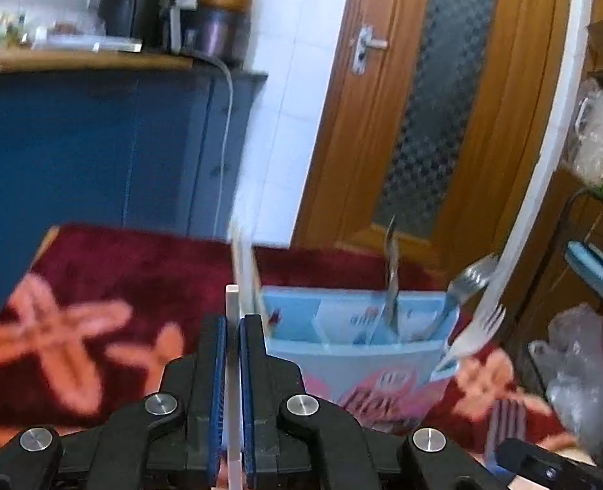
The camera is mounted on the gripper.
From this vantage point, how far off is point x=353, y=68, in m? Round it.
About 1.34 m.
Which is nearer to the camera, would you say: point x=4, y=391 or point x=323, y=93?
Point x=4, y=391.
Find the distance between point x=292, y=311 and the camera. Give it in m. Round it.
About 0.30 m.
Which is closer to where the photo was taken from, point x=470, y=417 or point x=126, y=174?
Point x=470, y=417.
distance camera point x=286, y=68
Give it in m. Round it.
About 1.49 m.
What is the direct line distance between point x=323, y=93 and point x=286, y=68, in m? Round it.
About 0.18 m.
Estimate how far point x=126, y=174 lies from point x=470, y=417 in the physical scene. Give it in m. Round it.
About 0.90 m.
